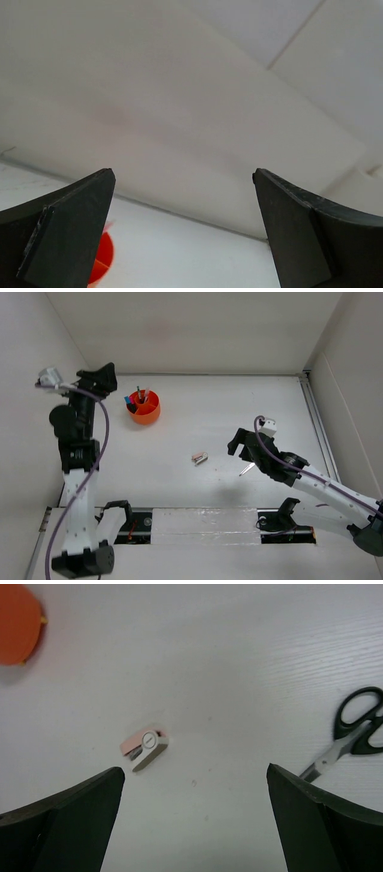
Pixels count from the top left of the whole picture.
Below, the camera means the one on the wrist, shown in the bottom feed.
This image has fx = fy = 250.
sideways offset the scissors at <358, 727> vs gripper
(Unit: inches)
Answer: right: 6.3 inches
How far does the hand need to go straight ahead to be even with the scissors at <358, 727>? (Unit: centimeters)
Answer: 8.7 centimeters
